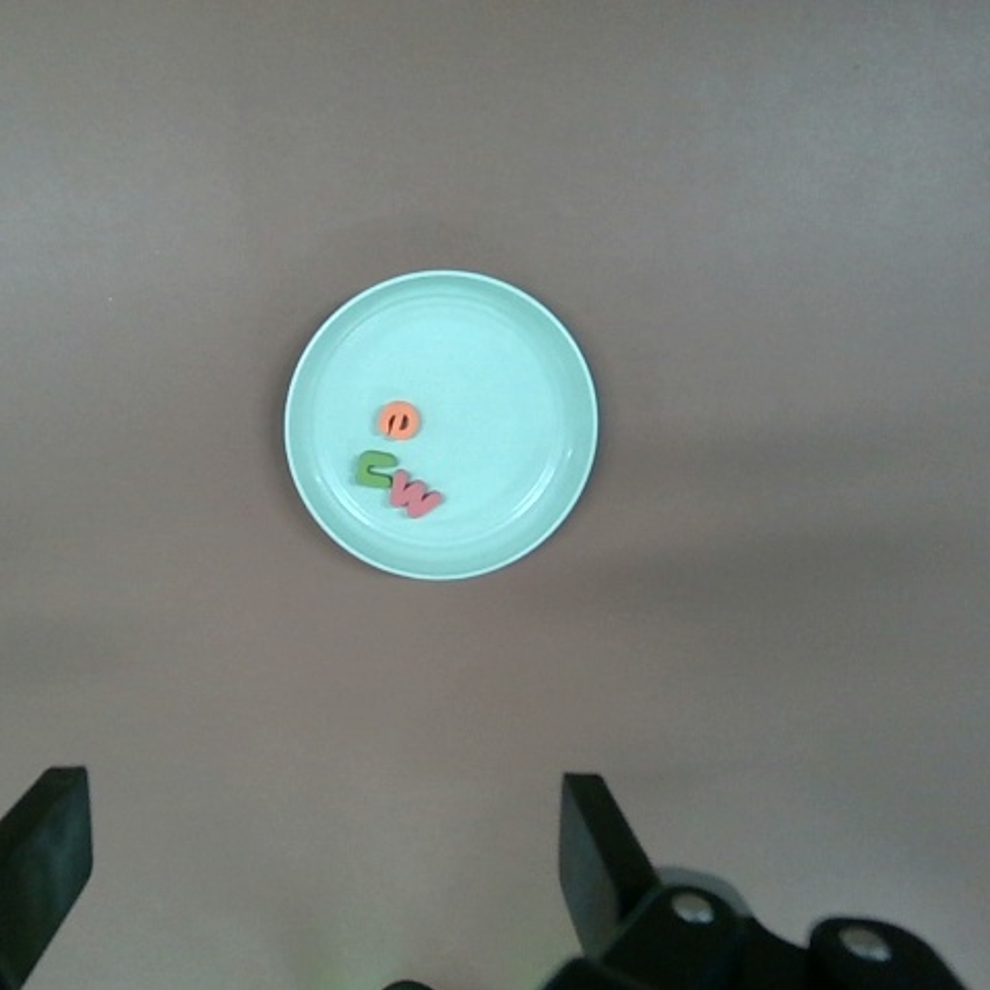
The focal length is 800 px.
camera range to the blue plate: 20.3 inches
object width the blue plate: 7.8 inches
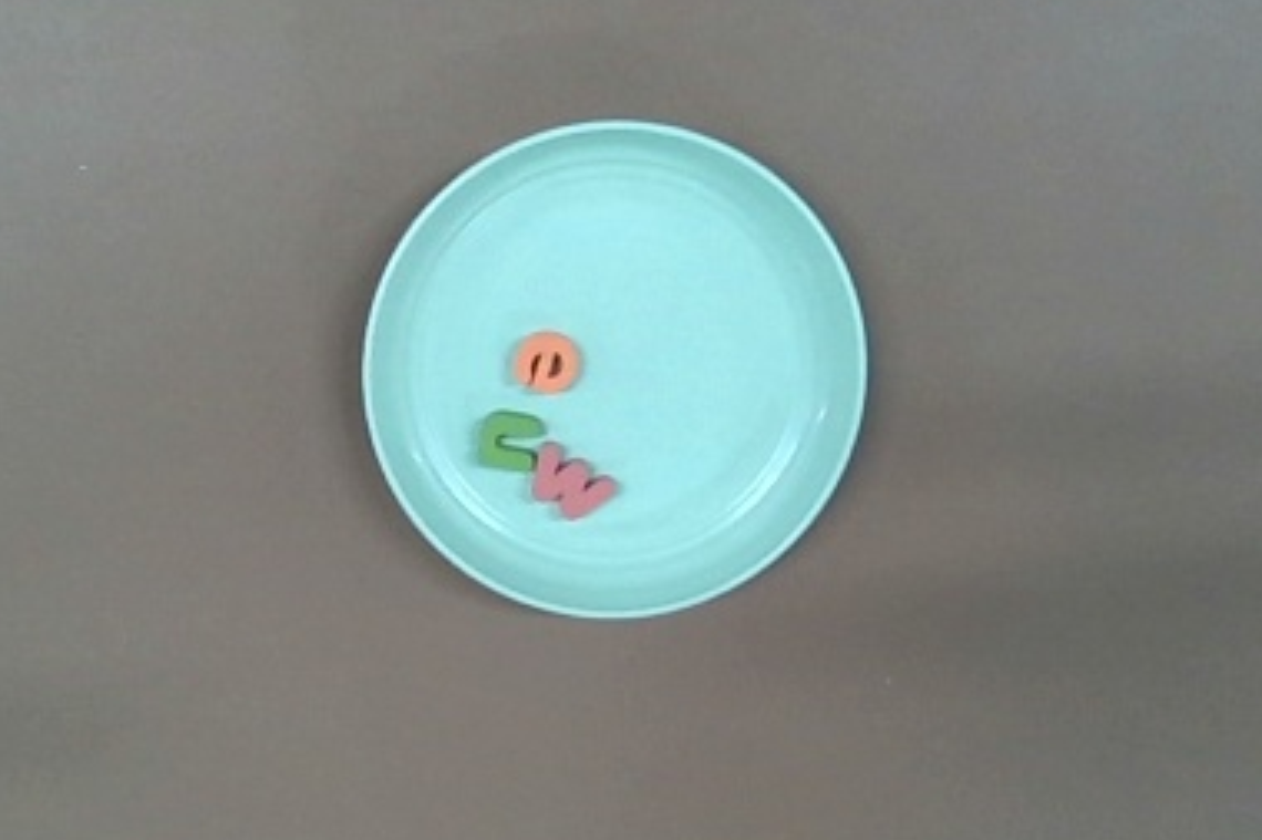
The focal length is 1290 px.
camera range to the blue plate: 20.3 inches
